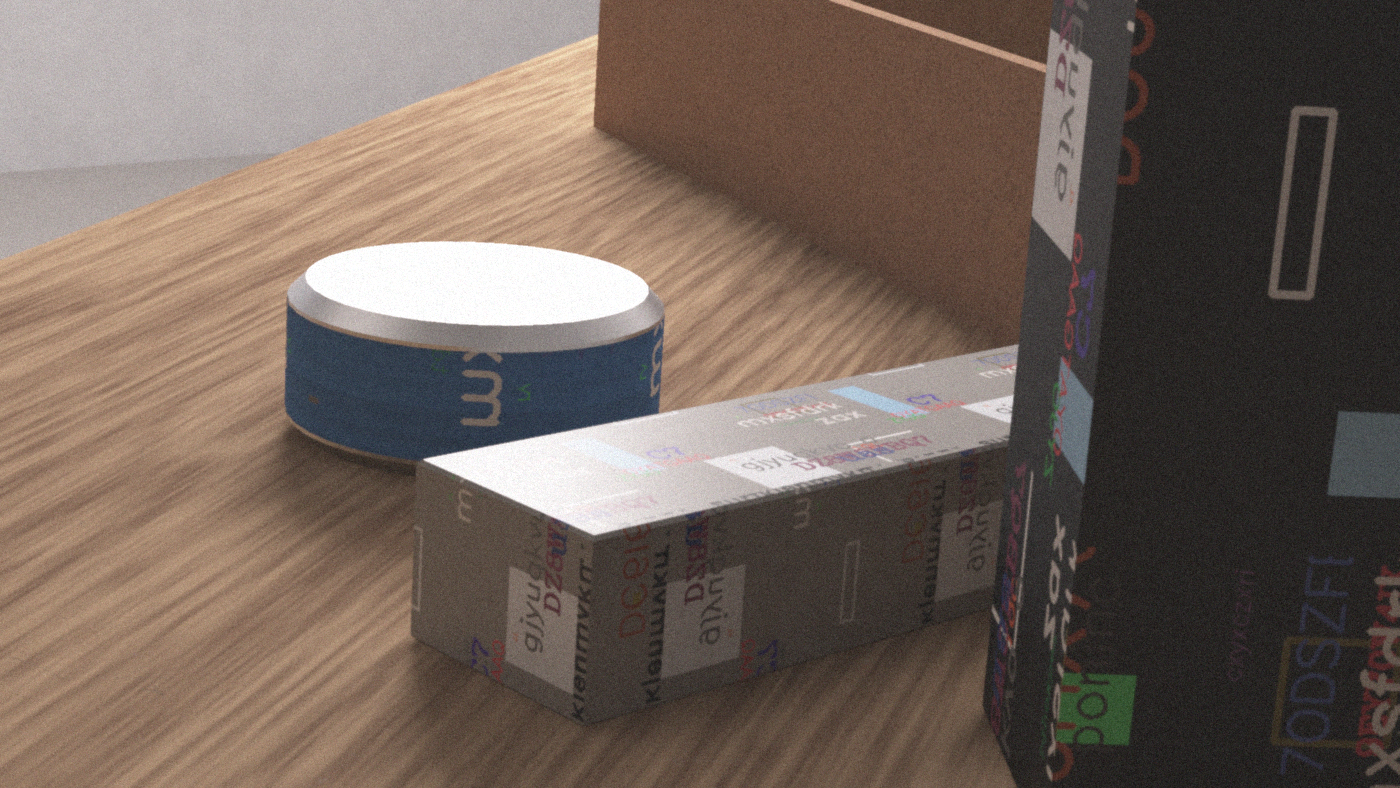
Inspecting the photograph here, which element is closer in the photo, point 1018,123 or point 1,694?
point 1,694

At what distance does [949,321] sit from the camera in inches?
28.54

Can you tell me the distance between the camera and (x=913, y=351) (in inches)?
27.20

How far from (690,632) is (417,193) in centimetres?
41.8

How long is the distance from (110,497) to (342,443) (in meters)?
0.053

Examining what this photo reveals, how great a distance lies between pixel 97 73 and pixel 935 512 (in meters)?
3.843

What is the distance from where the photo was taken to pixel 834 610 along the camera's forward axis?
474 millimetres

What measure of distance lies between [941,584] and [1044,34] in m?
0.581

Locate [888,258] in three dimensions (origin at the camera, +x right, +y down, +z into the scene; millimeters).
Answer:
(55, -40, 765)

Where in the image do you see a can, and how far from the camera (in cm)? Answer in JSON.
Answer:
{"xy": [465, 349], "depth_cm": 54.9}

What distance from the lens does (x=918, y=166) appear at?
0.745 m

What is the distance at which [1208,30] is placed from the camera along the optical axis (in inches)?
14.48

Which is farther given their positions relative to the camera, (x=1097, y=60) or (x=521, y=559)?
(x=521, y=559)

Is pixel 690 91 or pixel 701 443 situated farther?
pixel 690 91

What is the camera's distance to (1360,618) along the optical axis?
0.394 m

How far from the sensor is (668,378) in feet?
2.134

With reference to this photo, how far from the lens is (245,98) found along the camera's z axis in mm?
4329

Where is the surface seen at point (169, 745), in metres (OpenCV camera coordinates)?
(-0.086, 0.057, 0.421)
